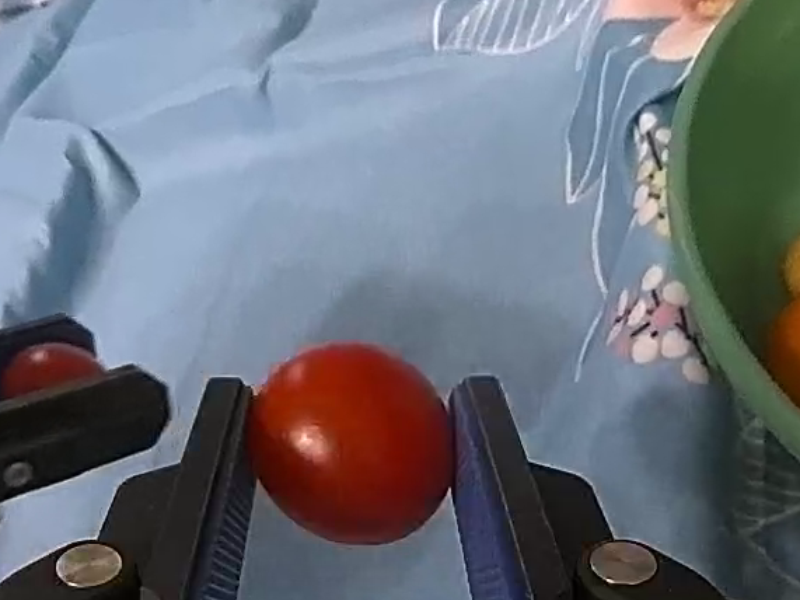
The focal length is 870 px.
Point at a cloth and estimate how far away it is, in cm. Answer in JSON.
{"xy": [338, 69], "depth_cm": 38.9}
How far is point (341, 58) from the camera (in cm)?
38.9
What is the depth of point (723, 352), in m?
0.154
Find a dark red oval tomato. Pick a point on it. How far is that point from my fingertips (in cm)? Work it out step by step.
Where the fingertips would meet: pixel (361, 417), depth ≈ 12.9 cm
Dark red oval tomato: pixel (345, 429), depth ≈ 10.9 cm
Forward = object depth − fingertip depth = 10.9 − 12.9 = -2.0 cm
Right of the fingertips ≈ -0.2 cm
Down from the fingertips ≈ -0.4 cm
Distance = √(forward² + right² + down²) = √((-2.0)² + (-0.2)² + (-0.4)²) = 2.0 cm
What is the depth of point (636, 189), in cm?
25.5
